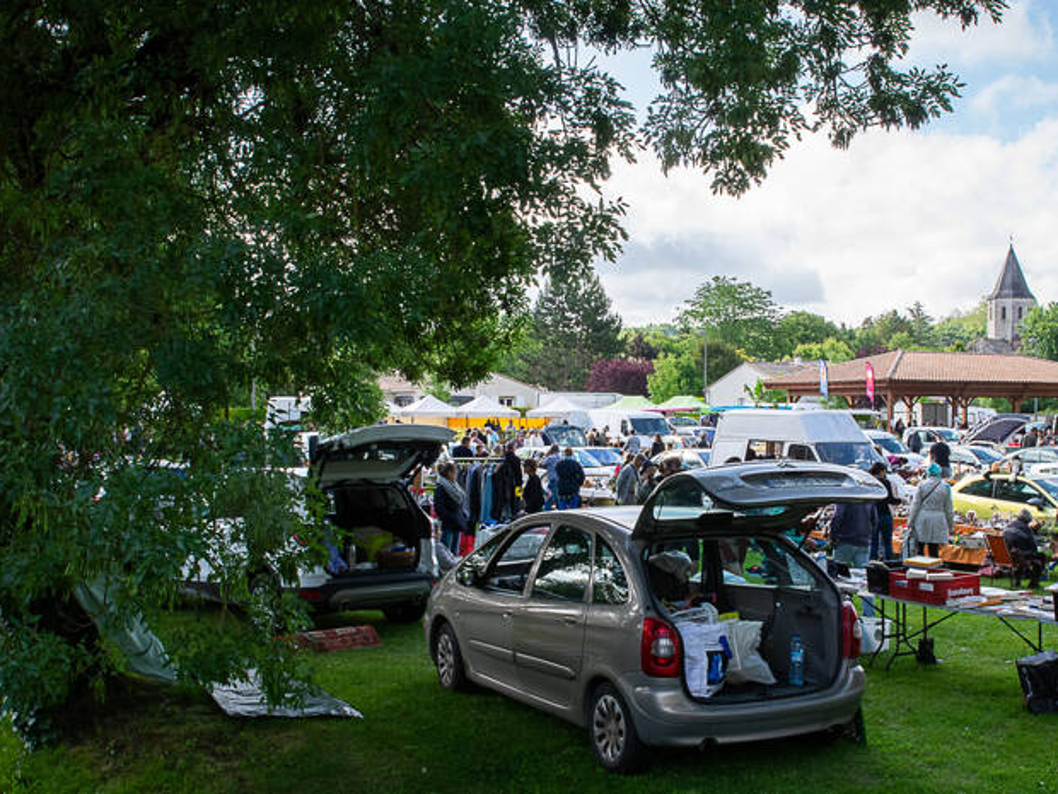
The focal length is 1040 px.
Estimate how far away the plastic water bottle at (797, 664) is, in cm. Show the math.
Opposite edges: (797, 635), (796, 686)
Physical size ≈ 32.3 cm
Apparent size = √((797 - 796)² + (686 - 635)²) = 51 px
Distance from the camera = focal length × physical size / apparent size = 1040 × 32.3 / 51 = 658.7 cm
